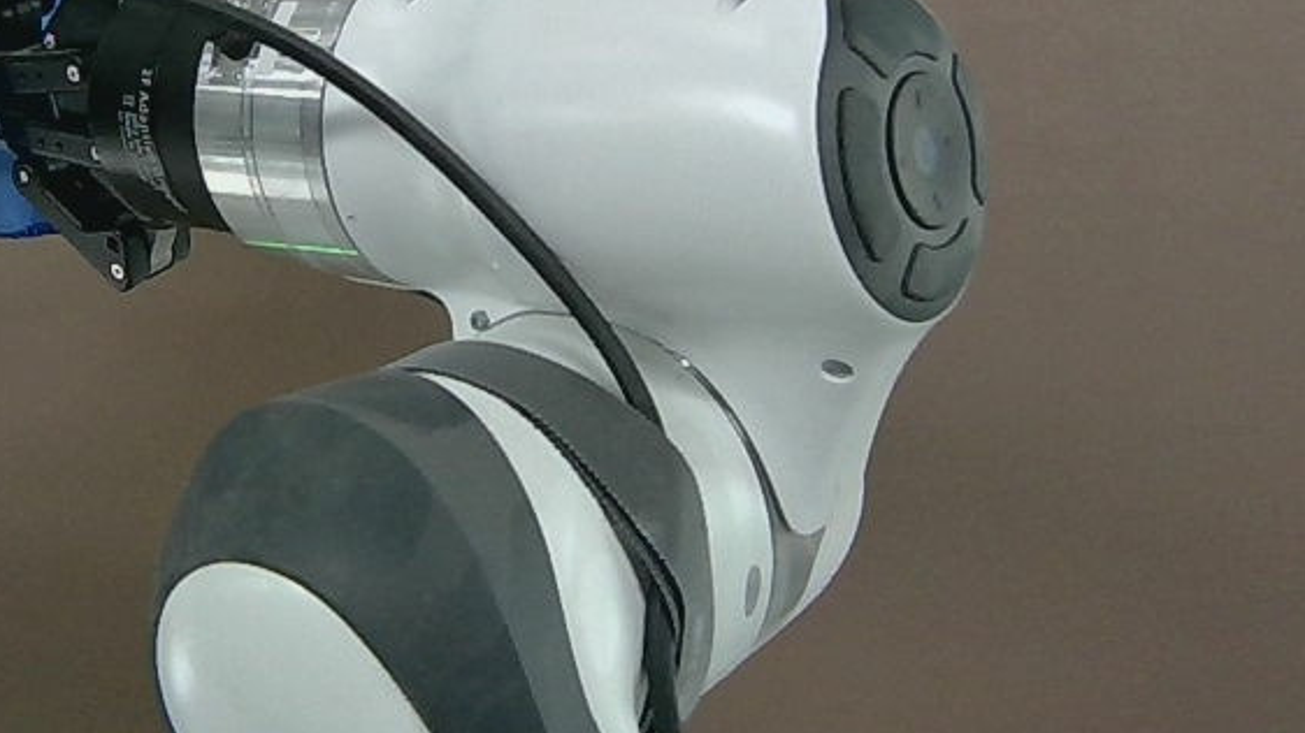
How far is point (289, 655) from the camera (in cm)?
28.5
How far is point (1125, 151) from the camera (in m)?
0.852
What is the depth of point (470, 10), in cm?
35.5
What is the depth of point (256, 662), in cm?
28.9
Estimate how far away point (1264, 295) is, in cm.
84.8
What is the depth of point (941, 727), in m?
0.823
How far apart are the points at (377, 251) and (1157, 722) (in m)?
0.644
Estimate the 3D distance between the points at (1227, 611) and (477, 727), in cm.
70.6
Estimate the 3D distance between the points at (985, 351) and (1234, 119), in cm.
18.4
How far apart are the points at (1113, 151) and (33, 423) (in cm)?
59.5
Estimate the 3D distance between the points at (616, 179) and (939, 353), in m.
0.578
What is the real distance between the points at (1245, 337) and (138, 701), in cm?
61.4
